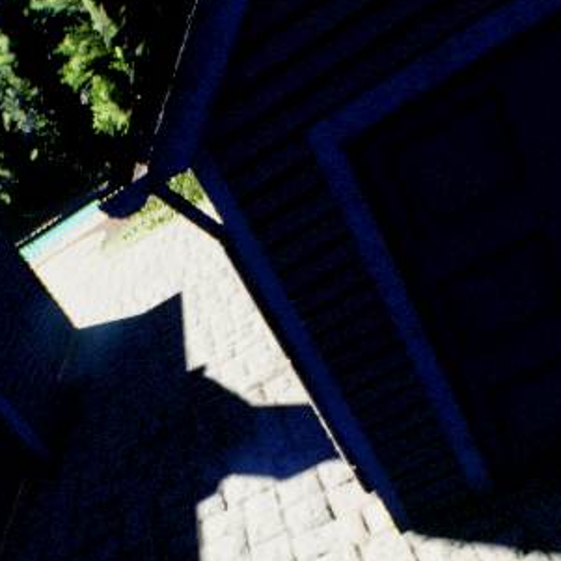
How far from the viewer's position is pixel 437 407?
429 centimetres

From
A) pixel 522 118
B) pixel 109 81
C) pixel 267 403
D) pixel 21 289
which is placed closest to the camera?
pixel 522 118

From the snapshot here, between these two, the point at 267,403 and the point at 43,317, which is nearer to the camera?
the point at 267,403

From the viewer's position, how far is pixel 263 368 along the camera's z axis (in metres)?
7.95

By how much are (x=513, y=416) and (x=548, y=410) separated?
0.24 meters

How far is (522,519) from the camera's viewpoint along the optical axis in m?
4.32

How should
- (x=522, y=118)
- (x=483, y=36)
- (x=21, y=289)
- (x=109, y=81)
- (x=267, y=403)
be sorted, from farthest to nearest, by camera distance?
(x=109, y=81)
(x=21, y=289)
(x=267, y=403)
(x=522, y=118)
(x=483, y=36)

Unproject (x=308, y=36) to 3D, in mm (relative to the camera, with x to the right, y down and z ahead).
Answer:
(98, -1210, 3430)

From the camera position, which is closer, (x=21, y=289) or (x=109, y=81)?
(x=21, y=289)

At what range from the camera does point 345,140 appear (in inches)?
143

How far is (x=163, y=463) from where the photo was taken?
23.0ft

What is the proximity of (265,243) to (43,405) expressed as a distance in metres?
7.00

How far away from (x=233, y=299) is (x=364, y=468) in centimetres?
654

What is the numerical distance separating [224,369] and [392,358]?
4.64m

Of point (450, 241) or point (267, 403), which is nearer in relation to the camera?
point (450, 241)

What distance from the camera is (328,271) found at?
3.85 meters

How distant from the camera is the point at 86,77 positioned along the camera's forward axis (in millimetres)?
35030

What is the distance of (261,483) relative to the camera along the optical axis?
230 inches

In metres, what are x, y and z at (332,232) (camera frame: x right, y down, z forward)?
(0.28, -0.25, 3.77)

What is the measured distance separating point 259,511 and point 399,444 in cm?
185

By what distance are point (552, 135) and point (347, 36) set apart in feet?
4.34

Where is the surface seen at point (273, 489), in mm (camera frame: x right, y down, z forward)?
(-75, 2068, 5698)

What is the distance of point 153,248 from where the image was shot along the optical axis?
56.0 feet
